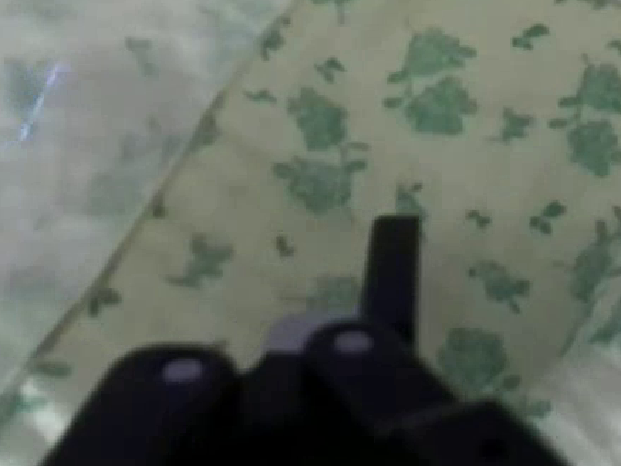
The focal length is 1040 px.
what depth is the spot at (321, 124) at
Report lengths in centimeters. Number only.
19
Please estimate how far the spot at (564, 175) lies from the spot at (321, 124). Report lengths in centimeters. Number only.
4
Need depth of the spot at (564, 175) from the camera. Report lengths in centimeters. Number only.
18
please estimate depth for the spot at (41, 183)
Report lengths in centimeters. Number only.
18
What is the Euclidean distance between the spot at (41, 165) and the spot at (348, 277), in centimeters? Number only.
6
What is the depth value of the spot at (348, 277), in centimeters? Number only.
18
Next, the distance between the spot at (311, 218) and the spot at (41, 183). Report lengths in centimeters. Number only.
5
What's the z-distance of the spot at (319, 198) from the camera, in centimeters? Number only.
18
